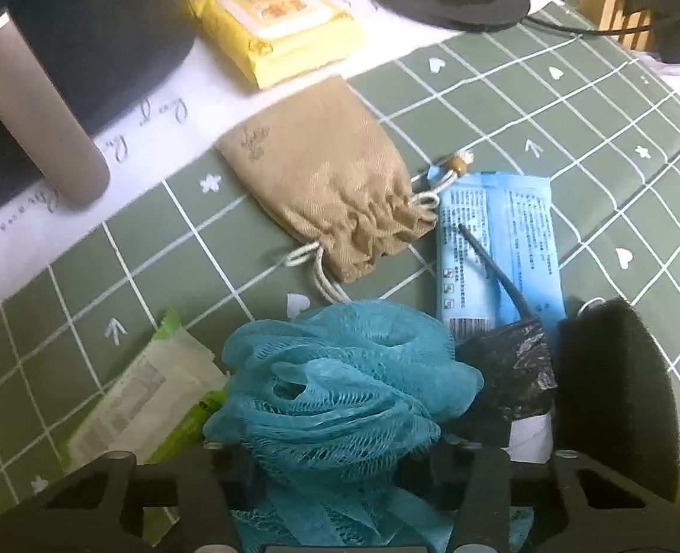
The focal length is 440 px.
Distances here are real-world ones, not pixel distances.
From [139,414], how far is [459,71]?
1.036 feet

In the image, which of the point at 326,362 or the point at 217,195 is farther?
the point at 217,195

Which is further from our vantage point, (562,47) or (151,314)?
(562,47)

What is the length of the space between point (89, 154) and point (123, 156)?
0.066m

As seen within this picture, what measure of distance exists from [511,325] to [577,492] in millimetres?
120

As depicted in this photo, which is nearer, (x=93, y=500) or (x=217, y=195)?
(x=93, y=500)

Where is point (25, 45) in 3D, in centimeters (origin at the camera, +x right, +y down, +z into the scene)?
(-14.7, -11.4, 14.7)

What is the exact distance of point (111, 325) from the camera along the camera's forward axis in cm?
23.2

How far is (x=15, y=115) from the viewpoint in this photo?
0.165m

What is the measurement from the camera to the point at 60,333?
23.0cm

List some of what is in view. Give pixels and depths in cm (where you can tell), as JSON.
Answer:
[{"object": "blue tissue pack", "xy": [502, 244], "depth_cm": 23.2}, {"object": "teal mesh bath pouf", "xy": [337, 386]}, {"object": "green checked counter", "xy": [585, 167], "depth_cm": 27.4}, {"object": "green-and-white wipes pack", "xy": [153, 398], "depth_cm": 19.6}, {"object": "dark foam sponge", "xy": [615, 380], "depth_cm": 16.7}, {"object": "crumpled black plastic bag", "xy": [511, 368], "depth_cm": 17.7}]

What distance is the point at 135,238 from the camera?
253 mm

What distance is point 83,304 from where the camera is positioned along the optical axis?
0.237 meters

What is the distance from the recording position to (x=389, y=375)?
12.1 cm

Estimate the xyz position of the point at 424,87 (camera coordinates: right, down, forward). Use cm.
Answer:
(6.1, -13.9, 29.8)

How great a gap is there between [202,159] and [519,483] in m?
0.261

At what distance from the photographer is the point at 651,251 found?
250 millimetres

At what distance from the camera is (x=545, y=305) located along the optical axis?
0.720ft
